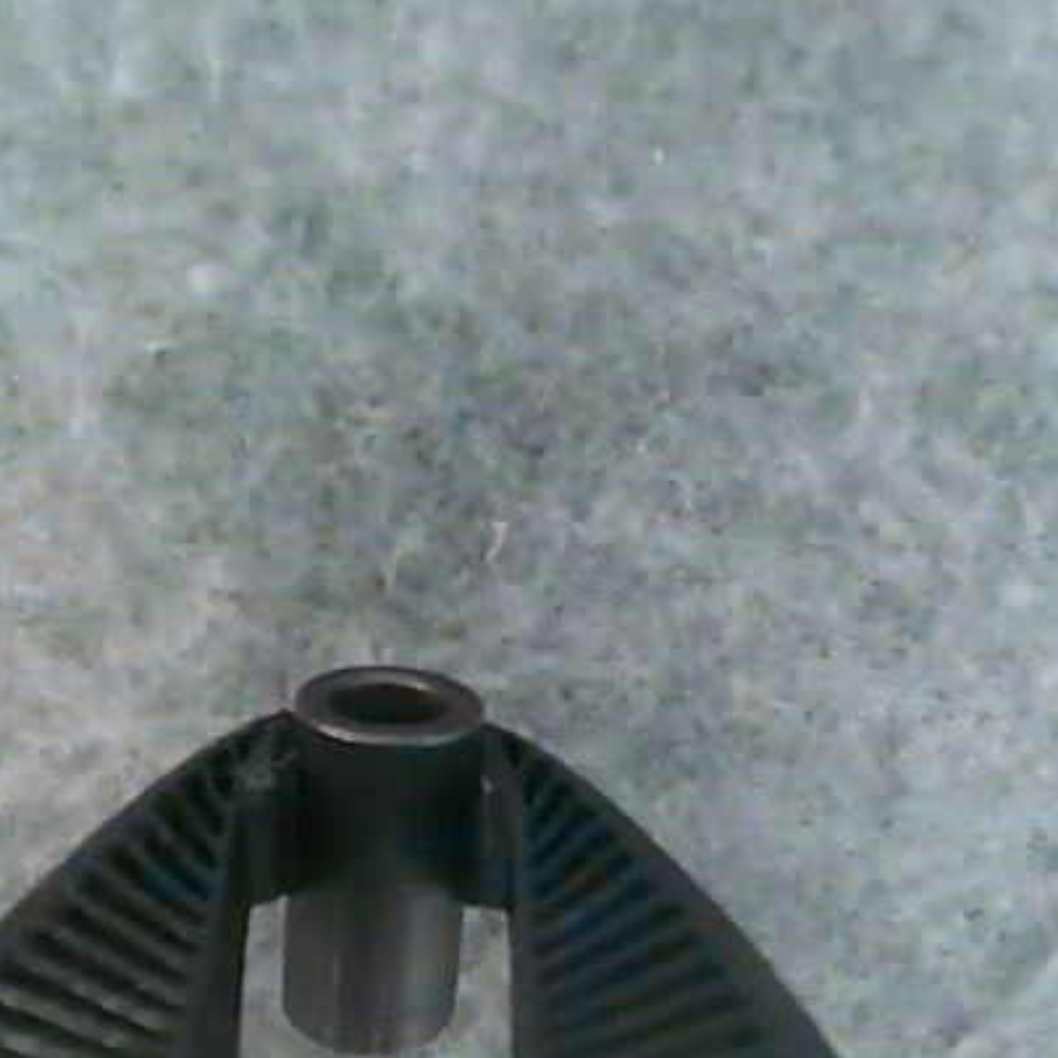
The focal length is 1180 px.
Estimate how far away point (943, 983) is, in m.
0.14
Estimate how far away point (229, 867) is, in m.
0.10
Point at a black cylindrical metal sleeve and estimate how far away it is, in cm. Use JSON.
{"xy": [389, 736], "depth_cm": 11.2}
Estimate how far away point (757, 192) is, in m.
0.14
